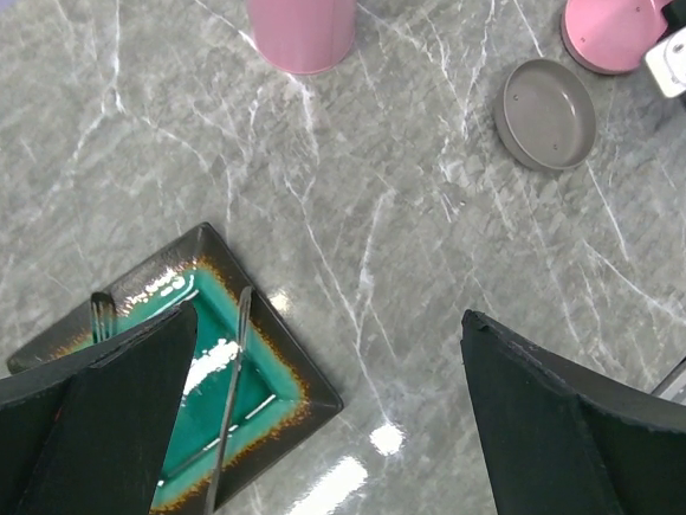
Depth estimate for the spot at pixel x=214, y=216, please. (in cm) A rough figure will do.
The camera sees the spot at pixel x=214, y=216 at a depth of 44 centimeters.
distance camera the spot at pixel x=678, y=50
(in cm) A rough figure will do.
The z-distance from the camera to the spot at pixel x=678, y=50 is 33 centimeters.
Say the depth of the spot at pixel x=257, y=469. (in cm) A rough figure will do.
In this image, the depth of the spot at pixel x=257, y=469 is roughly 38 centimeters.
From this vantage point, how far off is the spot at pixel x=489, y=63 (cm)? A rough figure will do.
From the lens, the spot at pixel x=489, y=63 is about 48 centimeters away.
